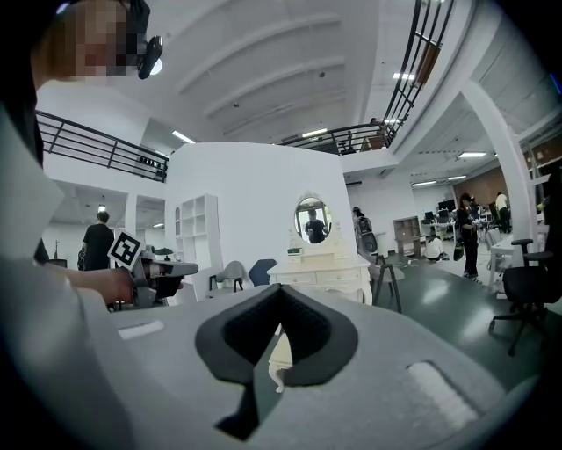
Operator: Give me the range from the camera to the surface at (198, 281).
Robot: 1.52 m
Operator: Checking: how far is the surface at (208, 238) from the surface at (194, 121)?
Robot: 4.74 m
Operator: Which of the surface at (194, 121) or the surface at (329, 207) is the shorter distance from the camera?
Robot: the surface at (329, 207)
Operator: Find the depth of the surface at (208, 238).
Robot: 1.85 m
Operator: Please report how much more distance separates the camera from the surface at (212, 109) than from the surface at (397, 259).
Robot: 0.86 m
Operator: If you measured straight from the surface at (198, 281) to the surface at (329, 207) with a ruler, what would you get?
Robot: 1.94 m
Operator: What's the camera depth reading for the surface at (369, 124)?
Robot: 2.64 m
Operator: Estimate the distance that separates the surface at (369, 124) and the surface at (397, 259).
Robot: 3.71 m
